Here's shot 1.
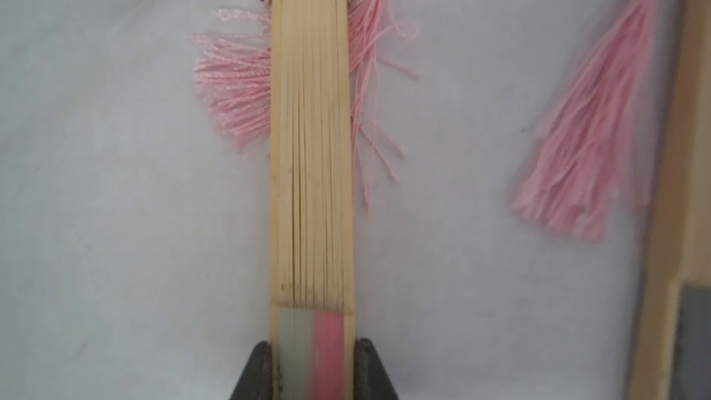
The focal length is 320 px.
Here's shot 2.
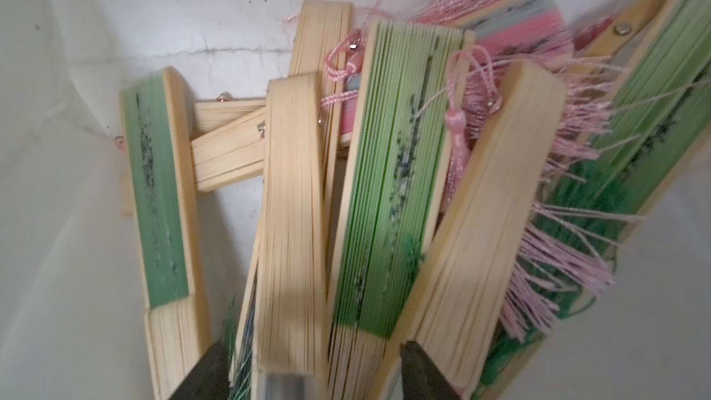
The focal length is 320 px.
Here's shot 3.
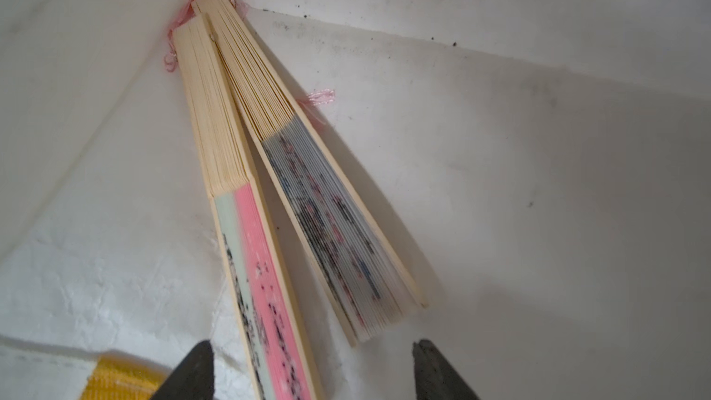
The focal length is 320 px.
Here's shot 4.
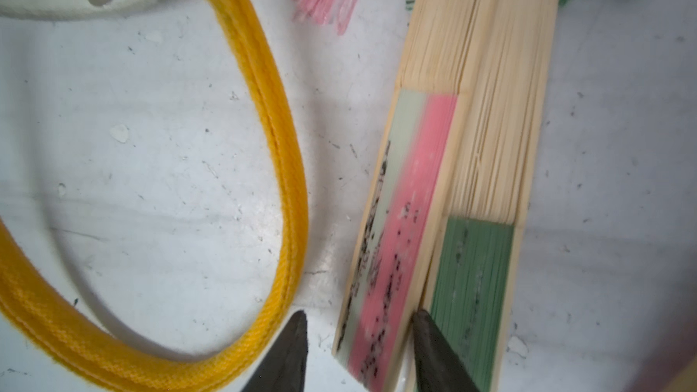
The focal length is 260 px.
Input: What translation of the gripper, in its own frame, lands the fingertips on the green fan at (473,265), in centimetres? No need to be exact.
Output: 4cm to the right, 2cm up and 1cm forward in the gripper frame.
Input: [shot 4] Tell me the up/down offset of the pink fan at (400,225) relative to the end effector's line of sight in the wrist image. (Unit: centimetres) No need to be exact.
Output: Target offset 3cm up.
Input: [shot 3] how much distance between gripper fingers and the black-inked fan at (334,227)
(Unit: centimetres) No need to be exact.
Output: About 7cm.
